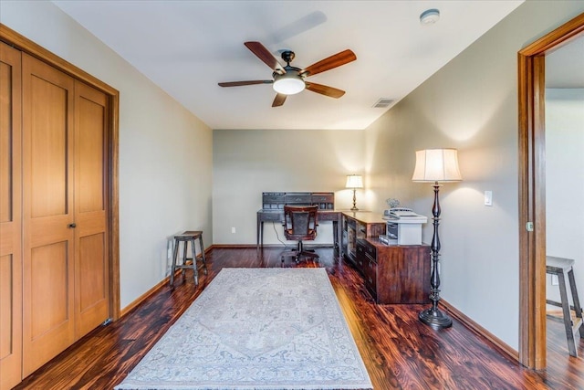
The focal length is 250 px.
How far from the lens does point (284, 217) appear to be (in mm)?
4379

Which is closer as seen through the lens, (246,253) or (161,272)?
(161,272)

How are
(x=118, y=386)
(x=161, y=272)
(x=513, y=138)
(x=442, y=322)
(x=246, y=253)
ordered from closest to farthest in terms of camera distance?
(x=118, y=386), (x=513, y=138), (x=442, y=322), (x=161, y=272), (x=246, y=253)

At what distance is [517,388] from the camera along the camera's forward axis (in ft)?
4.91

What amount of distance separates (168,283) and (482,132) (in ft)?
12.4

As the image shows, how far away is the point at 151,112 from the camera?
9.69 feet

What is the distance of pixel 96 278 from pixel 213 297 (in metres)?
1.12

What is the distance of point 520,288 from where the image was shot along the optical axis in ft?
5.66

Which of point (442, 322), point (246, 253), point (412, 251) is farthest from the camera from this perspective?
point (246, 253)

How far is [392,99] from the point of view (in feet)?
11.4

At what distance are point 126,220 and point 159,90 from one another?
5.43 feet

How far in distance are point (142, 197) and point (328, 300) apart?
2330 millimetres

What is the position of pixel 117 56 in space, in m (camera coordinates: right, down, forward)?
(-1.64, -1.30, 2.34)

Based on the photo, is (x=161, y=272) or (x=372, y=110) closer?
(x=161, y=272)

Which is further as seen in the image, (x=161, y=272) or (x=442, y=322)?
(x=161, y=272)

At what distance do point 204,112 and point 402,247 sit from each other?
3540mm

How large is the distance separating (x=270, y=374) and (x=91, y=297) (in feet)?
5.50

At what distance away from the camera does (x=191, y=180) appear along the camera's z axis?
418 cm

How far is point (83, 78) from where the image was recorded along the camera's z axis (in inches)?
78.0

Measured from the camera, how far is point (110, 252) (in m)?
2.31

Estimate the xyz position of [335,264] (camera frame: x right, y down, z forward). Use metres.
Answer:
(0.70, 1.12, 4.04)

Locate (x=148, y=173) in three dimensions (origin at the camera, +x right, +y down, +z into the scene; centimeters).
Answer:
(-165, -25, 288)

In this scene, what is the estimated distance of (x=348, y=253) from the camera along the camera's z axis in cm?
414
